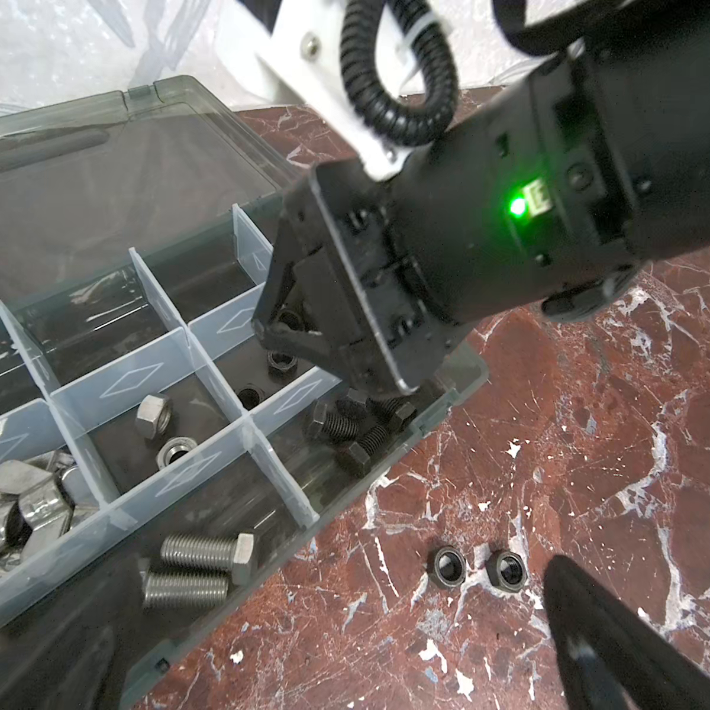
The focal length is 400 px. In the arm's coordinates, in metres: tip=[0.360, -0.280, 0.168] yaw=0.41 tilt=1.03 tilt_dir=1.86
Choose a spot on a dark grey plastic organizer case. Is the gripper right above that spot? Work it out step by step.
Dark grey plastic organizer case: pixel (35, 376)
Going straight down, the gripper lands at: (290, 604)
Gap right in the picture ≈ -0.136 m
Gap up in the picture ≈ 0.090 m
Picture right, in the arm's axes = (cos(yaw), sin(yaw)) = (cos(0.41), sin(0.41)) = (0.917, 0.399)
Picture up, in the arm's axes = (-sin(yaw), cos(yaw)) = (-0.399, 0.917)
Move = gap right × picture right + gap up × picture up = -0.136 × (0.917, 0.399) + 0.090 × (-0.399, 0.917) = (-0.161, 0.028) m
Goal = tip + move = (0.360, -0.280) + (-0.161, 0.028) = (0.199, -0.252) m
Length of the move = √((-0.161)² + 0.028²) = 0.163 m
Lined up (within 0.02 m)? 0.163 ≥ 0.02, so no
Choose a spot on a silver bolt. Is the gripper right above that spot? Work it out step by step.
Silver bolt: pixel (185, 551)
Going straight down, the gripper lands at: (290, 604)
Gap right in the picture ≈ -0.059 m
Gap up in the picture ≈ 0.022 m
Picture right, in the arm's axes = (cos(yaw), sin(yaw)) = (cos(0.41), sin(0.41)) = (0.917, 0.399)
Picture up, in the arm's axes = (-sin(yaw), cos(yaw)) = (-0.399, 0.917)
Move = gap right × picture right + gap up × picture up = -0.059 × (0.917, 0.399) + 0.022 × (-0.399, 0.917) = (-0.063, -0.003) m
Goal = tip + move = (0.360, -0.280) + (-0.063, -0.003) = (0.297, -0.283) m
Length of the move = √((-0.063)² + (-0.003)²) = 0.063 m
Lined up (within 0.02 m)? 0.063 ≥ 0.02, so no
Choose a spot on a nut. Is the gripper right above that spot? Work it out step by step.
Nut: pixel (504, 565)
Going straight down, the gripper lands at: (290, 604)
Gap right in the picture ≈ 0.133 m
Gap up in the picture ≈ 0.018 m
Picture right, in the arm's axes = (cos(yaw), sin(yaw)) = (cos(0.41), sin(0.41)) = (0.917, 0.399)
Picture up, in the arm's axes = (-sin(yaw), cos(yaw)) = (-0.399, 0.917)
Move = gap right × picture right + gap up × picture up = 0.133 × (0.917, 0.399) + 0.018 × (-0.399, 0.917) = (0.115, 0.070) m
Goal = tip + move = (0.360, -0.280) + (0.115, 0.070) = (0.475, -0.210) m
Length of the move = √(0.115² + 0.070²) = 0.135 m
Lined up (within 0.02 m)? 0.135 ≥ 0.02, so no
